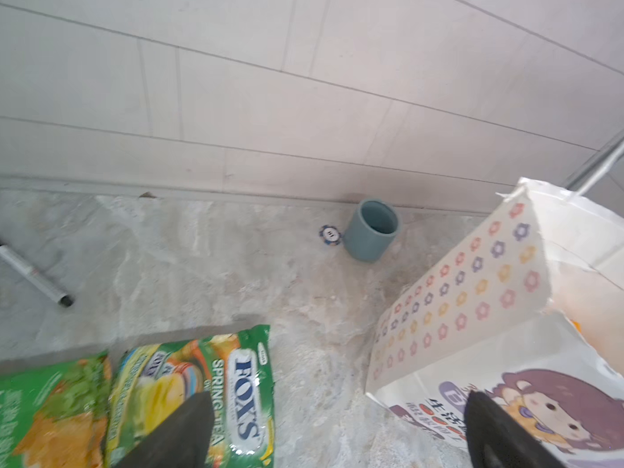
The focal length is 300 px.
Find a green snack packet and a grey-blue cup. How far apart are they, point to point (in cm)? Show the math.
Green snack packet: at (220, 364), depth ≈ 31.8 cm
Grey-blue cup: at (363, 243), depth ≈ 48.8 cm
Gap in the image plane ≈ 20.0 cm
Depth gap = 48.8 − 31.8 = 17.0 cm
Distance = √(gap in the image plane² + depth gap²) = √(20.0² + 17.0²) = 26.2 cm
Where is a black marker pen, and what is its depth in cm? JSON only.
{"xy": [1, 245], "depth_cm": 34.0}
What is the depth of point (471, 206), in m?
0.758
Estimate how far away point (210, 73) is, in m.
0.383
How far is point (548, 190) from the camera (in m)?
0.269
